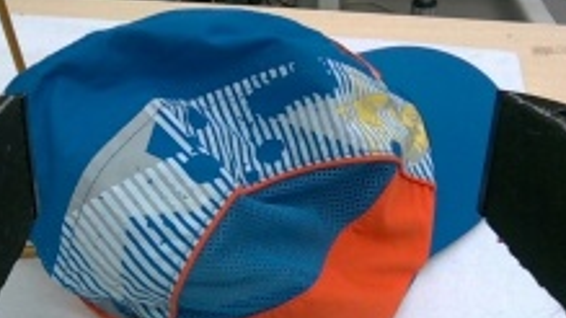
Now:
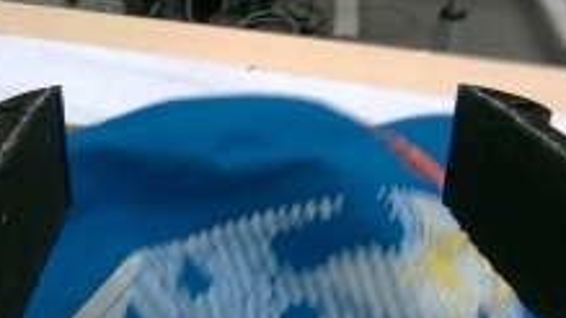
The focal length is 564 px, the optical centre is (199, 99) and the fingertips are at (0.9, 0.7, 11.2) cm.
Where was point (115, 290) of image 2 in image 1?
[145, 117]
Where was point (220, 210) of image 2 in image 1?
[211, 78]
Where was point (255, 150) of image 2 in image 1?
[234, 34]
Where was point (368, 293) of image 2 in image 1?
[314, 125]
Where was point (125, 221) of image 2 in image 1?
[146, 83]
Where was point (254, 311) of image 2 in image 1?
[238, 144]
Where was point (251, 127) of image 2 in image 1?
[230, 21]
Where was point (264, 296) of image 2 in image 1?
[245, 135]
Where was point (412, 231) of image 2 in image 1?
[342, 83]
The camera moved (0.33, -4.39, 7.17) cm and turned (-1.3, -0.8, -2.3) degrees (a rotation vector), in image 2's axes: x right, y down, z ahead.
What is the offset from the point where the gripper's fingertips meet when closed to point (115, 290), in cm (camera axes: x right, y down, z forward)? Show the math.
Same point in image 1: (145, 117)
Lens distortion: small
Without the rotation = (145, 117) rotated by (1.3, 0.8, 2.3) degrees = (153, 102)
Shift in y = 102 - 290 = -188 px
Pixels from centre = 102 - 99 = 3 px
Depth = (focal length × move down - pixels from centre × move ahead) / shift = (564 × (-4.39) - 3 × 7.17) / (-188) = (-2475.96 - 21.51) / (-188) = -2497.47 / (-188) = 13.3 cm
Right of the camera = (x - centre x) × depth / focal length = (115 - 199) × 13.3 / 564 = -2.0 cm
Down from the camera = (y - centre y) × depth / focal length = (290 - 99) × 13.3 / 564 = 4.5 cm
Offset = (right, down, depth) - fingertips = (-2.0, 4.5, 13.3) - (0.9, 0.7, 11.2) = (-2.9, 3.8, 2.1) cm
Between the fingers? no
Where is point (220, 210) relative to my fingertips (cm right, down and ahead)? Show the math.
Same point in image 1: (211, 78)
Lens distortion: small
Without the rotation = (211, 78) rotated by (1.3, 0.8, 2.3) degrees = (220, 66)
Shift in y = 66 - 210 = -144 px
Pixels from centre = 66 - 99 = -33 px
Depth = (focal length × move down - pixels from centre × move ahead) / shift = (564 × (-4.39) - (-33) × 7.17) / (-144) = (-2475.96 - (-236.61)) / (-144) = -2239.35 / (-144) = 15.6 cm
Right of the camera = (x - centre x) × depth / focal length = (220 - 199) × 15.6 / 564 = 0.6 cm
Down from the camera = (y - centre y) × depth / focal length = (210 - 99) × 15.6 / 564 = 3.1 cm
Offset = (right, down, depth) - fingertips = (0.6, 3.1, 15.6) - (0.9, 0.7, 11.2) = (-0.3, 2.4, 4.4) cm
Between the fingers? no
